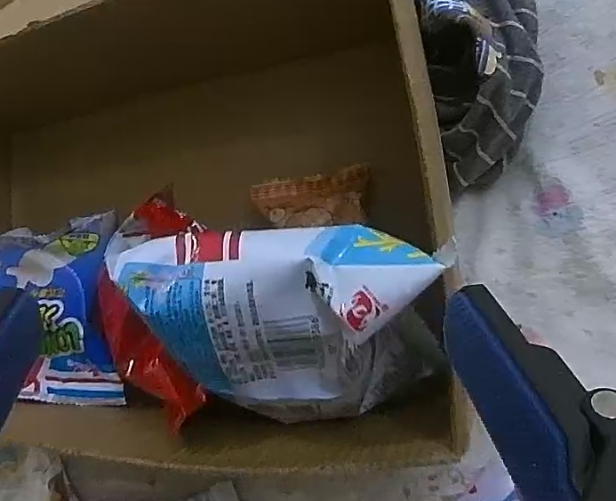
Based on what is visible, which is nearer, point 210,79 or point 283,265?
point 283,265

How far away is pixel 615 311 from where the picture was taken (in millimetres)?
213

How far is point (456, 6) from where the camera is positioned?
21.9 centimetres

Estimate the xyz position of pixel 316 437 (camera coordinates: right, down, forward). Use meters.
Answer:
(0.004, 0.068, 0.191)

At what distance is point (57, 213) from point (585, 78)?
1.014 ft

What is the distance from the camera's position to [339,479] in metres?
0.236

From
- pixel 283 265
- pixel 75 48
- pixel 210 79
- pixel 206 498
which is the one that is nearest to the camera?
pixel 283 265

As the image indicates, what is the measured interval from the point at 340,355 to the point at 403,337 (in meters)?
0.049

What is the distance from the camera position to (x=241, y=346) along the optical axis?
0.166 m

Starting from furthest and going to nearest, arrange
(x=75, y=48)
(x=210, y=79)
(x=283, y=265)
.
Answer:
(x=210, y=79) > (x=75, y=48) > (x=283, y=265)

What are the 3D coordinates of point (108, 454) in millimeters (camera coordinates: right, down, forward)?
(-72, 80, 188)

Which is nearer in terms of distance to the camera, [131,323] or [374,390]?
[374,390]

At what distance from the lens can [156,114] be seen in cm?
29.5

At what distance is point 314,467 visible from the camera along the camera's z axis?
0.543ft

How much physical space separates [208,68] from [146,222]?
4.49 inches

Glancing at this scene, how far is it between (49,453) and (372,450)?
0.211 m

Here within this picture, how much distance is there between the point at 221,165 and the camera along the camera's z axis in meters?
0.281

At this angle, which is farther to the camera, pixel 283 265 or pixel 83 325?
pixel 83 325

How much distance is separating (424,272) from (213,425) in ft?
0.390

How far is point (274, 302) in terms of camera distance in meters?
0.157

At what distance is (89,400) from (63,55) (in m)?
0.170

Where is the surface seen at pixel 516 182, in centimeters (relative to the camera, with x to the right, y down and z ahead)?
(10.0, -2.9, 24.8)

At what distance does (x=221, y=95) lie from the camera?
0.283 meters
